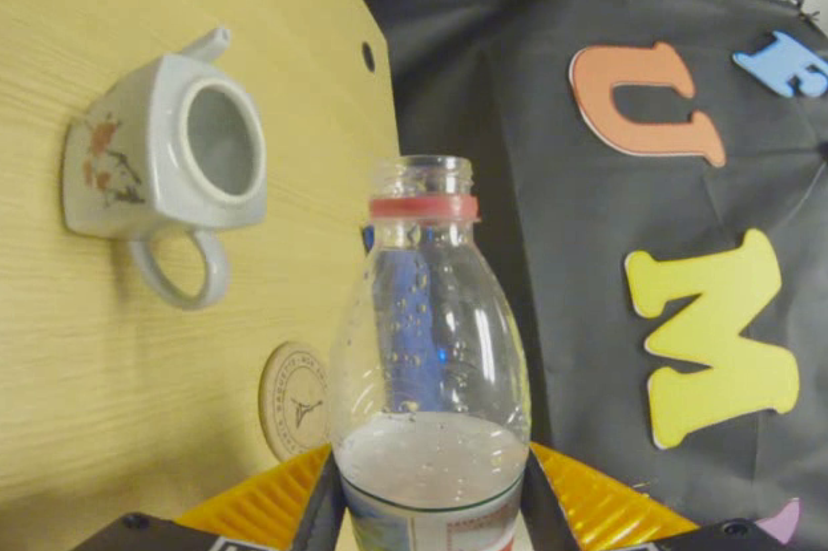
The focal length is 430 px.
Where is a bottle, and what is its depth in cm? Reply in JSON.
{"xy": [428, 400], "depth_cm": 10.4}
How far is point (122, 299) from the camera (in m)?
0.146
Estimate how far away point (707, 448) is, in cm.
54.6
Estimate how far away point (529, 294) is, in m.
0.681
